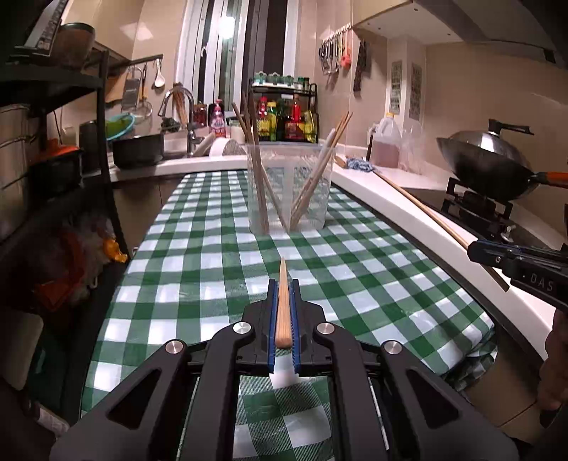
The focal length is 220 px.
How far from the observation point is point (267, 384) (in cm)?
15.0

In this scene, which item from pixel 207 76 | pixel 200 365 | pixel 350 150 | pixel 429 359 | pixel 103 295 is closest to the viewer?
pixel 200 365

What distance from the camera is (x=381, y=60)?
0.767 metres

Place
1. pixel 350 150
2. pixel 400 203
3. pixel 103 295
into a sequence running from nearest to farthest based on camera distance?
pixel 400 203 → pixel 103 295 → pixel 350 150

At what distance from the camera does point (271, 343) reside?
0.072 meters

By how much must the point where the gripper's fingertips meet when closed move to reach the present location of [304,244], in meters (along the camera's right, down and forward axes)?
(0.033, -0.013, 0.226)

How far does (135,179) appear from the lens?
679 mm

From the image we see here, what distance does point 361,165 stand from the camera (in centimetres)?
69.3

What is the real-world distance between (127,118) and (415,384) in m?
1.350

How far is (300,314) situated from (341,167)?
697mm

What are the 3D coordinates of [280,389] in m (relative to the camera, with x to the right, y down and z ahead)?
(-0.003, 0.131, 0.146)

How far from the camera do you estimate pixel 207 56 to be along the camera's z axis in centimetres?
101.9

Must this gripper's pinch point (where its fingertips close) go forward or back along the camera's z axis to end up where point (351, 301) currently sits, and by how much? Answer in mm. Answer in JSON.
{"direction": "forward", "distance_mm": 114}

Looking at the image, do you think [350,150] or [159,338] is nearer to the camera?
[159,338]

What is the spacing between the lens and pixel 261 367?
62mm

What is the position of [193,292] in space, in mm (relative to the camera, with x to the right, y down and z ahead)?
(-110, 75, 240)

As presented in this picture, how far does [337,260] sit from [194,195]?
413mm

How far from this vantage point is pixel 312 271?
29.4 centimetres

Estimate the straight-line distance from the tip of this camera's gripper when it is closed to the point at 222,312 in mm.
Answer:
123

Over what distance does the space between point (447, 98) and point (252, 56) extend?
1182 mm

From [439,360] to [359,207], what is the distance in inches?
16.42

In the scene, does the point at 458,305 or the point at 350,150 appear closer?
the point at 458,305

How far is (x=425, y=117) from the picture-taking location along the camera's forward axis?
0.809 metres

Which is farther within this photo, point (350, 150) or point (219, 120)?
point (219, 120)

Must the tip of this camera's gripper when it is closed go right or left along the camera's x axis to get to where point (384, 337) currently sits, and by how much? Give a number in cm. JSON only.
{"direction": "right", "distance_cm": 10.7}

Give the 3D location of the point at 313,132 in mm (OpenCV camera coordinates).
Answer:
(171, -577, 1181)
